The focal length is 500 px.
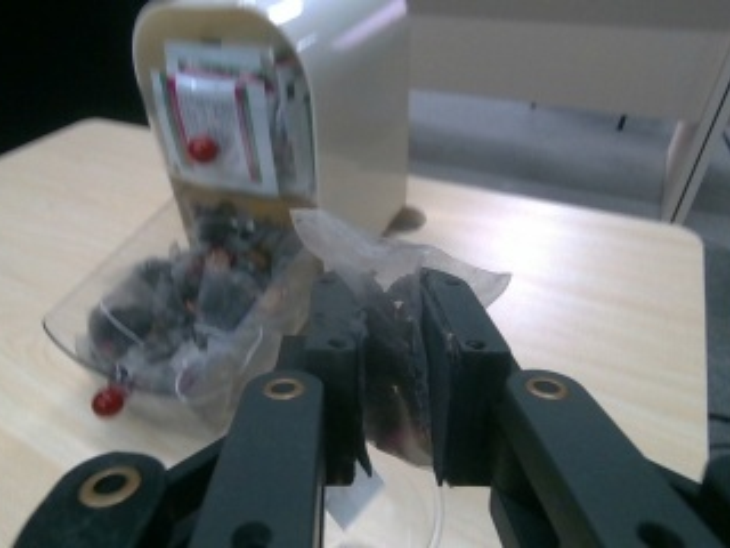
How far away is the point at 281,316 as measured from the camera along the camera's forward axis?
12.26 inches

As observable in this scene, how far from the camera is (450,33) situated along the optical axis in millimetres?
1497

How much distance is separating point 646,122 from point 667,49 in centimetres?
88.3

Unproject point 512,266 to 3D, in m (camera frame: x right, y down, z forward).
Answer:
(0.120, -0.006, 0.413)

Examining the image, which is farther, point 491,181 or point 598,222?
point 491,181

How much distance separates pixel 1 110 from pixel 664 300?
3.932ft

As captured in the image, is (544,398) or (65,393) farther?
(65,393)

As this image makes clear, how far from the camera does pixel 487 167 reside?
6.265ft

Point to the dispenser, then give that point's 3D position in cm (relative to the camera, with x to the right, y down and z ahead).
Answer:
(336, 103), at (-1.7, -10.0, 29.0)

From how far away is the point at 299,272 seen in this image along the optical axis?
31.6 centimetres

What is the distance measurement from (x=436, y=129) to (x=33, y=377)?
2045mm

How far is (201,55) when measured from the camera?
0.950ft

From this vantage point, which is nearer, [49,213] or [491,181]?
[49,213]

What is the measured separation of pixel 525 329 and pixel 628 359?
6.6 centimetres

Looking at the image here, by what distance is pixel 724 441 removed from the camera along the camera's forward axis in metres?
1.010

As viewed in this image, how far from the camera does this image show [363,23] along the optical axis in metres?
0.308

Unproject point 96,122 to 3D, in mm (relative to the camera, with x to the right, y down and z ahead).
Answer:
(-381, -215, 681)

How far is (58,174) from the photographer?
57.0 cm
